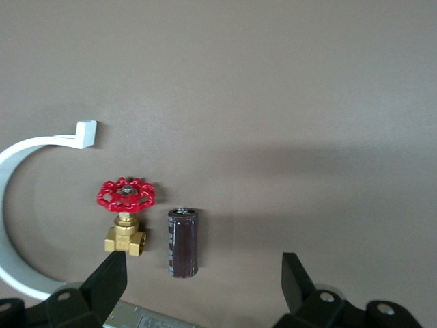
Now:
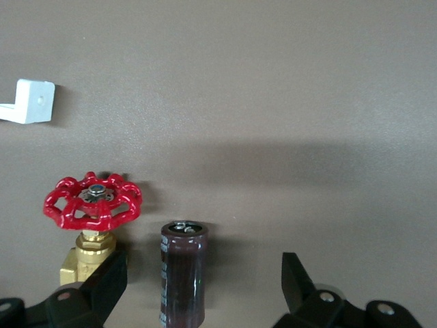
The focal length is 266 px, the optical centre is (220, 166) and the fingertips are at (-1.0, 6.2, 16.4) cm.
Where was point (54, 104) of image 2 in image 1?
[96, 134]
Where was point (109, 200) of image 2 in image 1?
[135, 194]
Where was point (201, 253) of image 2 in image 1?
[193, 227]
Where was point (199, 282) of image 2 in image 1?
[193, 246]
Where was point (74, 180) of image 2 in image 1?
[113, 183]
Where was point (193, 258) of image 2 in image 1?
[189, 230]
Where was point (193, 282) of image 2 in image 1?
[189, 246]
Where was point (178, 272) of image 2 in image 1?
[179, 240]
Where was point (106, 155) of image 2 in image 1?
[130, 166]
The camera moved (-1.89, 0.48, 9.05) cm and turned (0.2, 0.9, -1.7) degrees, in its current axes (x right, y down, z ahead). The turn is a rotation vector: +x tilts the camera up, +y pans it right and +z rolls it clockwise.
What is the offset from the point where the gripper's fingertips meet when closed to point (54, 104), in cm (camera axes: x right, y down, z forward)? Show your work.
Same point in image 1: (96, 134)
Lens distortion: small
With the camera's turn undone = (96, 134) rotated by (-0.2, -0.9, 1.7) degrees = (92, 131)
Shift in x = 92 - 54 = 38 px
Pixels from centre = 92 - 220 = -128 px
Depth = (focal length · move right - pixels from centre · move ahead) / shift = (266 · (-1.89) - (-128) · 9.05) / 38 = (-502.74 - (-1158.4)) / 38 = 655.66 / 38 = 17.3 cm
Right of the camera ≈ -11.0 cm
Down from the camera ≈ -4.1 cm
From the fingertips = (right, down, depth) - fingertips = (-11.0, -4.1, 17.3) - (-1.0, 6.2, 16.4) = (-10.0, -10.3, 0.9) cm
Is that point where the fingertips would close? no
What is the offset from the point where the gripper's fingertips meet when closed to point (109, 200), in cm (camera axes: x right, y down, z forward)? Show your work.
Same point in image 1: (135, 194)
Lens distortion: small
With the camera's turn undone = (135, 194) rotated by (-0.2, -0.9, 1.7) degrees = (130, 192)
Shift in x = 130 - 109 = 21 px
Pixels from centre = 130 - 220 = -90 px
Depth = (focal length · move right - pixels from centre · move ahead) / shift = (266 · (-1.89) - (-90) · 9.05) / 21 = (-502.74 - (-814.5)) / 21 = 311.76 / 21 = 14.8 cm
Right of the camera = (x - centre x) · depth / focal length = (109 - 220) · 14.8 / 266 = -6.2 cm
Down from the camera = (y - centre y) · depth / focal length = (200 - 166) · 14.8 / 266 = 1.9 cm
From the fingertips = (right, down, depth) - fingertips = (-6.2, 1.9, 14.8) - (-1.0, 6.2, 16.4) = (-5.2, -4.3, -1.6) cm
Is that point where the fingertips would close? no
